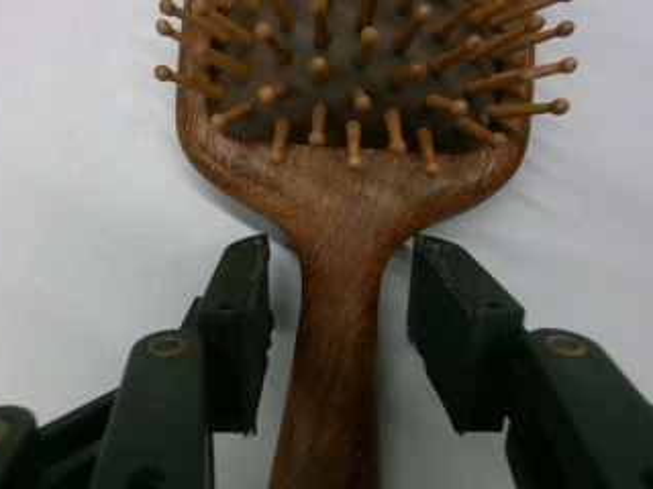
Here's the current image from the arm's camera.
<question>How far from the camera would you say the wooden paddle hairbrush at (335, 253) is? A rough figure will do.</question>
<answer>9 cm</answer>
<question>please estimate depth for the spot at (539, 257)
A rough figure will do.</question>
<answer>11 cm</answer>
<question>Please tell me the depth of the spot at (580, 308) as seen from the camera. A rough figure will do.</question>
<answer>11 cm</answer>
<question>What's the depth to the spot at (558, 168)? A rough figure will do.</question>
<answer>12 cm</answer>
